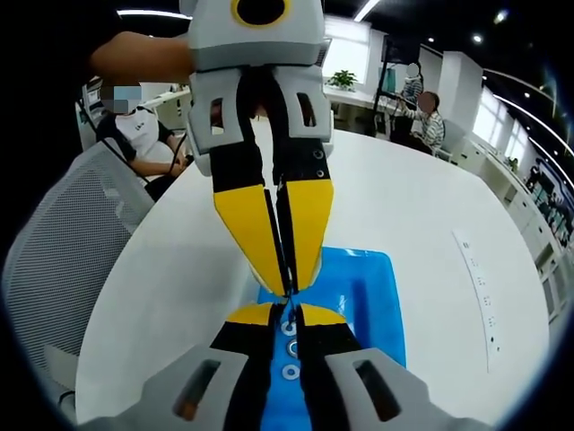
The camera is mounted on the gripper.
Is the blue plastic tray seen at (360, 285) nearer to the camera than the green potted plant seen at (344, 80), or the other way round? That would be the blue plastic tray.
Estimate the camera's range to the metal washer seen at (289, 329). About 161 millimeters from the camera.
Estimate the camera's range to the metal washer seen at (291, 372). That's 131 millimeters.
